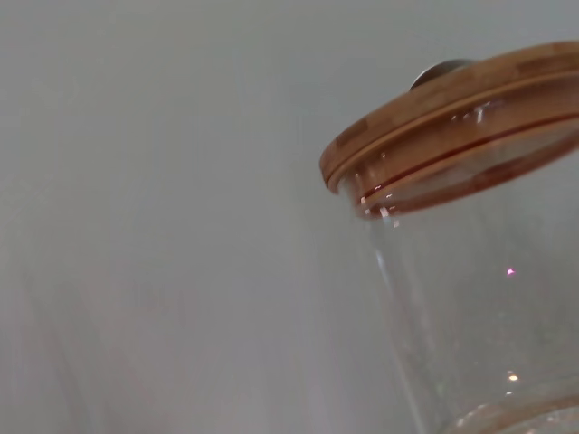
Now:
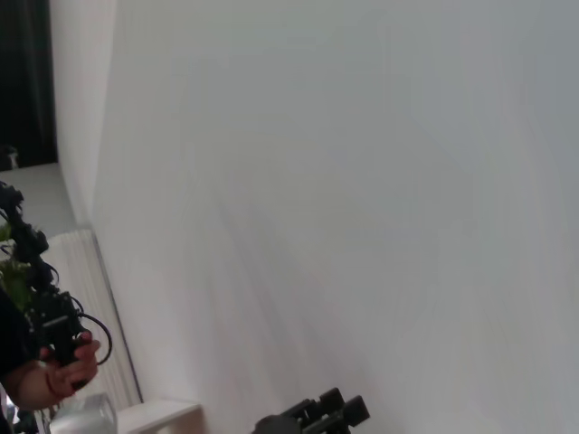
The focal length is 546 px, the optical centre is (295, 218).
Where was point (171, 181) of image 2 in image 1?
out of view
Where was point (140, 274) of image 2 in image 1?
out of view
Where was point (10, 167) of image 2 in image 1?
out of view
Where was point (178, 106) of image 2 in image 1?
out of view
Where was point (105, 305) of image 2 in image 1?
out of view
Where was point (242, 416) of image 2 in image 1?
out of view
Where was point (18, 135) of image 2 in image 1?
out of view
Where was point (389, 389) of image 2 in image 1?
out of view
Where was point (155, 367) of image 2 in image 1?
out of view
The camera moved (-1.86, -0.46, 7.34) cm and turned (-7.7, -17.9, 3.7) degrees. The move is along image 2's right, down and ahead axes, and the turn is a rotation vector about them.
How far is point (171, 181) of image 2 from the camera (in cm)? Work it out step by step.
Match in image 1: out of view, so can't triangulate
Depth by eye ≈ 113.4 cm
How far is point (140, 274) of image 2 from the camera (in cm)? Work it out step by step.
Match in image 1: out of view, so can't triangulate
Depth by eye ≈ 150.9 cm
